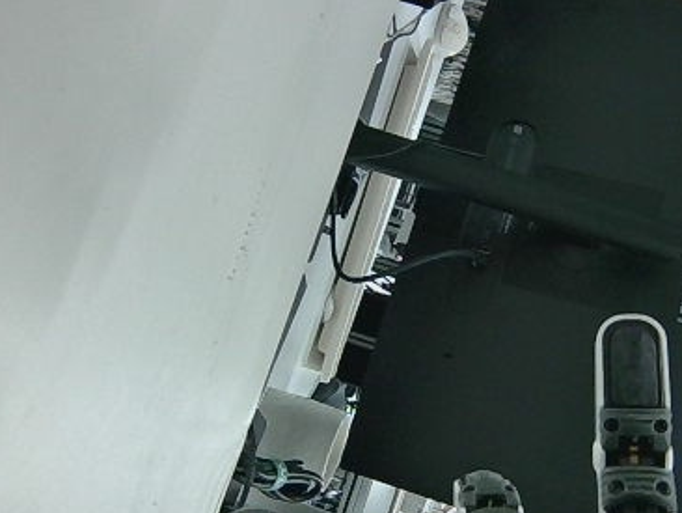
What's the distance to the point at (68, 140) from the camera position?
(A) 2 in (B) 23 in (C) 11 in (D) 5 in

C

quick check: the point at (427, 446) or the point at (194, 239) closer to cam?
(A) the point at (194, 239) (B) the point at (427, 446)

A

From the camera's point of view, which is nearer: the point at (17, 6) or the point at (284, 258)?
(A) the point at (17, 6) (B) the point at (284, 258)

A

What is the direct line distance between the point at (565, 191) and the point at (427, 446)?
(A) 10 in (B) 21 in

A

Distance, the point at (68, 140) to the point at (194, 239)?
(A) 5 in (B) 3 in (C) 2 in (D) 1 in

A

Which one is less deep in the scene, the point at (81, 347) or the point at (565, 191)?
(A) the point at (81, 347) (B) the point at (565, 191)

A

